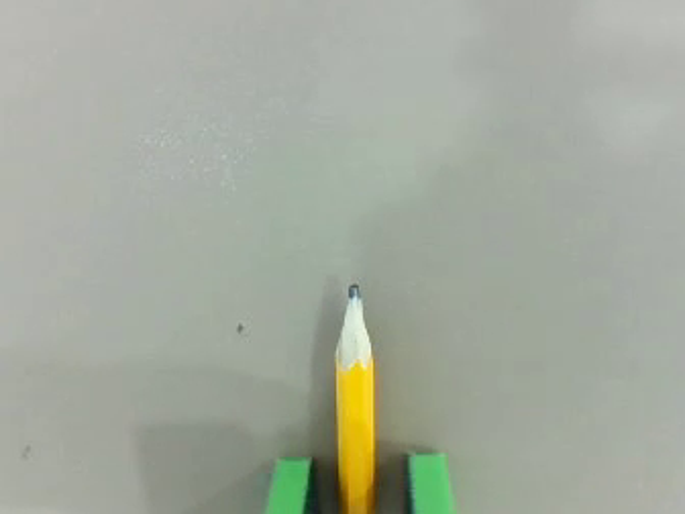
Could you estimate how far point [286, 360] is from the camera? Roughly is fine.
15 cm
Could you estimate how far the yellow pencil at [355, 464] is from the camera? Roughly is fine.
15 cm
Could you estimate how far point [270, 31] is from the camera? Roughly is fine.
13 cm
Could you estimate how far point [647, 151] is from the camera? Roughly is fine.
14 cm
